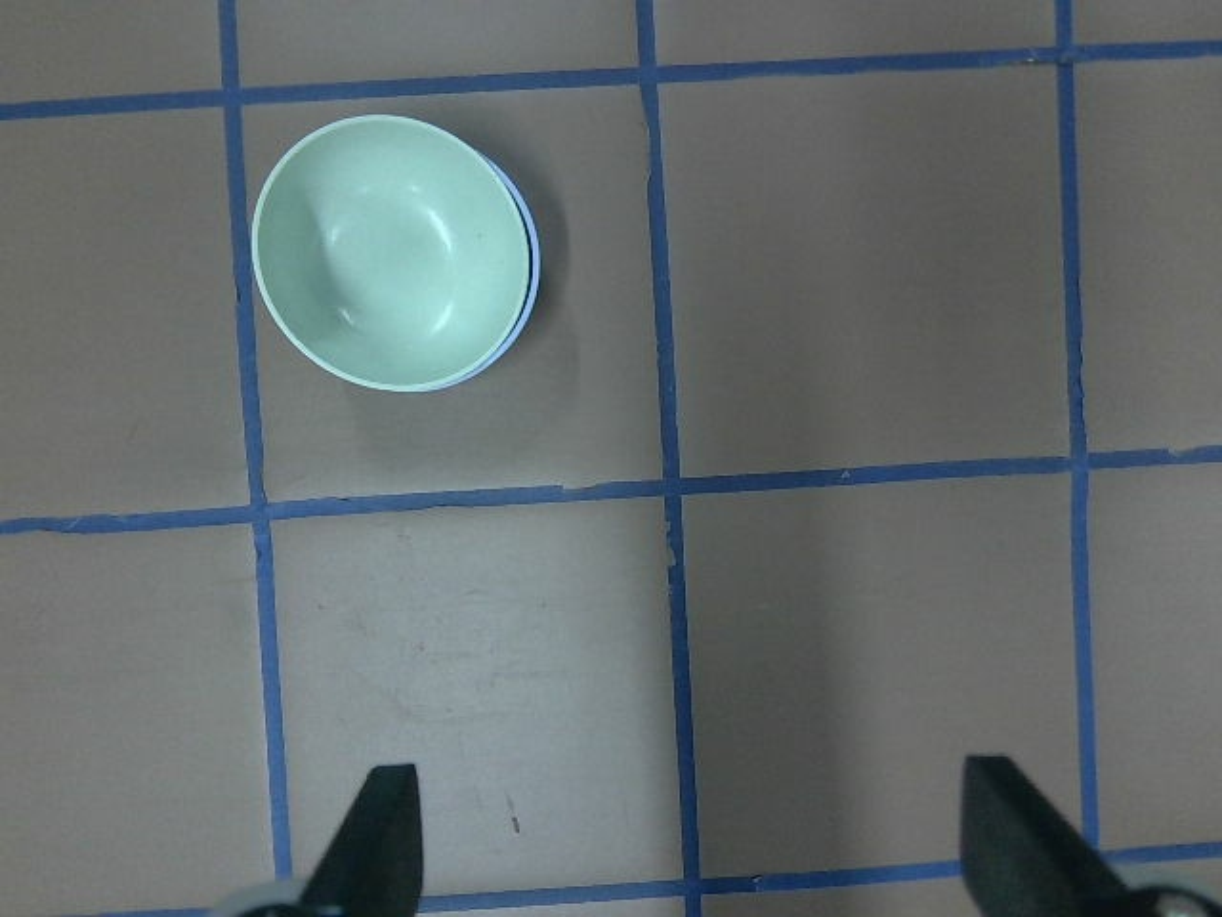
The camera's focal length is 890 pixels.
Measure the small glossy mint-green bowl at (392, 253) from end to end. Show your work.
True size ≈ 14.1 cm
Endpoints: (264, 189), (522, 318)
Apparent size = √((522 − 264)² + (318 − 189)²) = 288 px
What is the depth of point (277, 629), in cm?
52.1
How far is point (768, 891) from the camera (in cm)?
53.0
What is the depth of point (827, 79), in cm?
51.6
